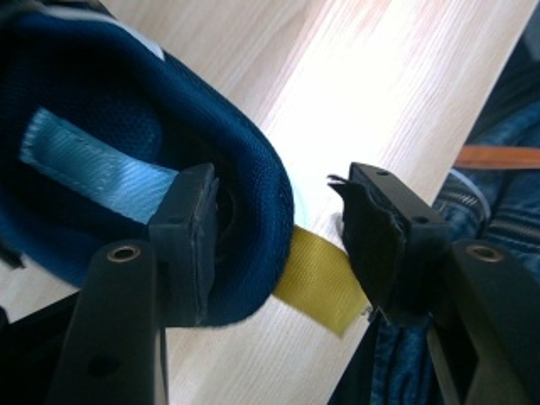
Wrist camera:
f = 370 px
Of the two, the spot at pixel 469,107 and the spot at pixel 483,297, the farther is the spot at pixel 469,107.
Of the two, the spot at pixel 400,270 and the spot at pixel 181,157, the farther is the spot at pixel 181,157.
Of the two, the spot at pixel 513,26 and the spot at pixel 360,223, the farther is the spot at pixel 513,26.
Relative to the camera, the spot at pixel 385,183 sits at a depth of 10 cm.
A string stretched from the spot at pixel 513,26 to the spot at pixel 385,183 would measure 21 cm.
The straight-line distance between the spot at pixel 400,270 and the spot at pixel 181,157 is 10 cm.
